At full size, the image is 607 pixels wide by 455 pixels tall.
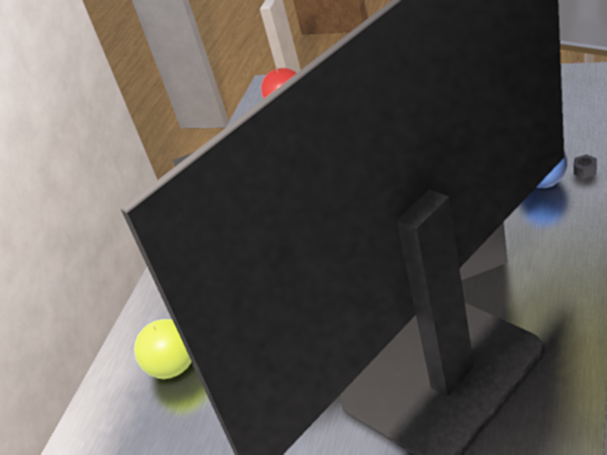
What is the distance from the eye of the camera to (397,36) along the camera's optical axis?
80.0cm

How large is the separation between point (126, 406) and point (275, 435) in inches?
14.37

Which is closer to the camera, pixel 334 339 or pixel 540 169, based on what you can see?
pixel 334 339

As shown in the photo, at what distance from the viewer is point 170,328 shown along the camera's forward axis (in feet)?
3.790

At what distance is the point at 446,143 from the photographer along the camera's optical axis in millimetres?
916

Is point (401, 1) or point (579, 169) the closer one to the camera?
point (401, 1)

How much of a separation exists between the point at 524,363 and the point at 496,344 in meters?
0.045

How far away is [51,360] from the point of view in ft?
5.518

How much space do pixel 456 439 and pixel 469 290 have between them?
0.797 ft

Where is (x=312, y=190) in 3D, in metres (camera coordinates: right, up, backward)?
(0.008, 0.033, -0.782)

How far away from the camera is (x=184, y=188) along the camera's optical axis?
670 mm

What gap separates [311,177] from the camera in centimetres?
77.6

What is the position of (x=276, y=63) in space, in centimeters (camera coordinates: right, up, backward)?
(-8.3, 50.5, -272.1)

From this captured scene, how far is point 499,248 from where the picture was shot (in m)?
1.186

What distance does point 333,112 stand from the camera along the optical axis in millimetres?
768

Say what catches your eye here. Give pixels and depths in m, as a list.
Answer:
- nut (585, 166): 1.293 m

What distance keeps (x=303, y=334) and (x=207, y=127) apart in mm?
2569

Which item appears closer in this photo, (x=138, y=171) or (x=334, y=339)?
(x=334, y=339)
